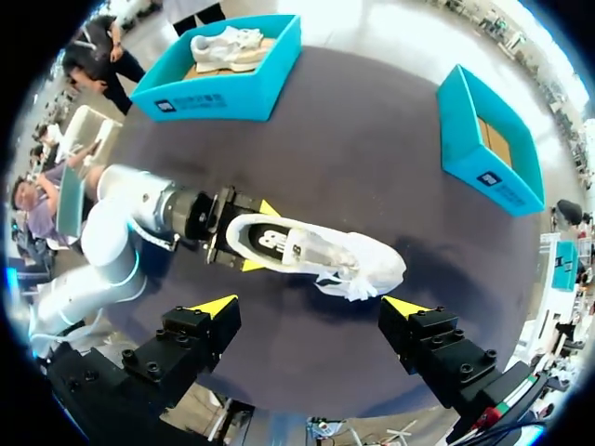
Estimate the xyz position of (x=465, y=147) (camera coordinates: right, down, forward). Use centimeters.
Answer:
(31.2, -16.4, 27.7)

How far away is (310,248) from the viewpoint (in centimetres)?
26.2

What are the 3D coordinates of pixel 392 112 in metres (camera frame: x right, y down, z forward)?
(0.196, -0.275, 0.377)

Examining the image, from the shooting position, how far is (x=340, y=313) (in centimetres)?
33.7

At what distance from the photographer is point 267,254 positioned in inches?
12.09

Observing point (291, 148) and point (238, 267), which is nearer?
point (238, 267)

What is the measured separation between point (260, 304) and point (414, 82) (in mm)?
693

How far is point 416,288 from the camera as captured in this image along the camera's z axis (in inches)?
13.54

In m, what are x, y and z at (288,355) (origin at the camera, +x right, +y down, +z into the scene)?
(-0.043, 0.252, 0.327)

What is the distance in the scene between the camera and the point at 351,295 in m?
0.267

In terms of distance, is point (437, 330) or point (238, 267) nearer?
point (437, 330)

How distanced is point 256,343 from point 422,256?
1.235 feet

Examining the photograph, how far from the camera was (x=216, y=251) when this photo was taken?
28.7 cm

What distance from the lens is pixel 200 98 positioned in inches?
11.32

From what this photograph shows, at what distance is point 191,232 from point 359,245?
237mm

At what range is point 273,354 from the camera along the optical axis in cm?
32.7

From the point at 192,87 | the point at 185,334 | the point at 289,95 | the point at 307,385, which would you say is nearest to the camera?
the point at 185,334

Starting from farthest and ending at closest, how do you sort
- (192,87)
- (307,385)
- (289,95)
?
(289,95), (307,385), (192,87)

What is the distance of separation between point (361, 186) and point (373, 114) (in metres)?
0.185

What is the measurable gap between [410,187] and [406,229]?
3.55 inches

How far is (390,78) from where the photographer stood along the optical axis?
0.389 metres

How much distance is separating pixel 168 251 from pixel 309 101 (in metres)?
0.453
